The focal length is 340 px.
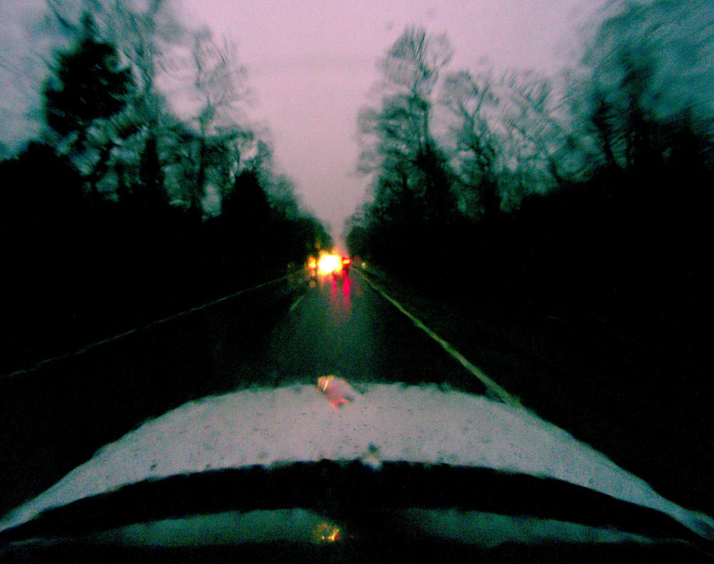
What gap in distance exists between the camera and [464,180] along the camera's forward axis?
24.9 m

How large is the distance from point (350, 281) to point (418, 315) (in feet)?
69.0

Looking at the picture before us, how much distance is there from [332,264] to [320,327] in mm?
22559

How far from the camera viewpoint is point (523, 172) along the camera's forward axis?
1697cm

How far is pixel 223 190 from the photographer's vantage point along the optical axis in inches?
1119

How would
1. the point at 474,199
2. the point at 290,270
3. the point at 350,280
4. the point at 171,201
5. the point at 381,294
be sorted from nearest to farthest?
the point at 381,294 < the point at 171,201 < the point at 474,199 < the point at 350,280 < the point at 290,270

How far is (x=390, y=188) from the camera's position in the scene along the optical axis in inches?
1733

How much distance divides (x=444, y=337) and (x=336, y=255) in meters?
23.5

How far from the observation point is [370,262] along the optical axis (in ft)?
124

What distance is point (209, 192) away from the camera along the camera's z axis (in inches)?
1119

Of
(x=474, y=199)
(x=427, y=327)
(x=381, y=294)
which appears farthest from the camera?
(x=474, y=199)

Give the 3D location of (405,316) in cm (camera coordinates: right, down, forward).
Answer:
(127, 88, 903)

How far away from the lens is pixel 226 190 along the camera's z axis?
2834 cm

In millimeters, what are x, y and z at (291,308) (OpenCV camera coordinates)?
(-2017, 804, 10253)

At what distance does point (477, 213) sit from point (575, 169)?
32.4 feet

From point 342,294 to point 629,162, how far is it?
70.7 feet

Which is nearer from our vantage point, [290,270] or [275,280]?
[275,280]

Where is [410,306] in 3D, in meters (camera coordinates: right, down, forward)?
(1.71, 0.75, 10.89)

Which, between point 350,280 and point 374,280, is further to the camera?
point 350,280

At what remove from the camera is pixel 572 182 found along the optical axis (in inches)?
543

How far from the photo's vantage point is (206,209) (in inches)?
1115

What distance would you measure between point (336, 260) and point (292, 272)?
9400 millimetres

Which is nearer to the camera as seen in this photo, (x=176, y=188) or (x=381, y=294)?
(x=381, y=294)
